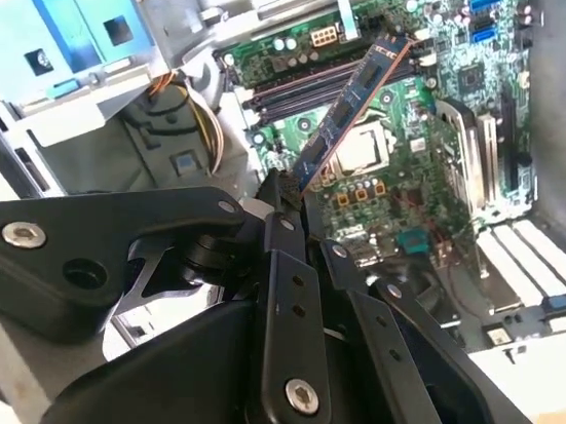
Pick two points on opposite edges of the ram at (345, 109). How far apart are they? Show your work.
Physical size ≈ 6.1 cm
Edges: (297, 177), (398, 36)
Size in the image = √((398 - 297)² + (177 - 36)²) = 173 px
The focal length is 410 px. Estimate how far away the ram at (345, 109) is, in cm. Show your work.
Distance = focal length × physical size / size in the image = 410 × 6.1 / 173 = 14.5 cm
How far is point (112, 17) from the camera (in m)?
0.184
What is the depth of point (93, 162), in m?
0.292
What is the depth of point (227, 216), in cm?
10.9
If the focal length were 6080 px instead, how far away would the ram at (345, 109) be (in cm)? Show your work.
Distance = focal length × physical size / size in the image = 6080 × 6.1 / 173 = 214.4 cm
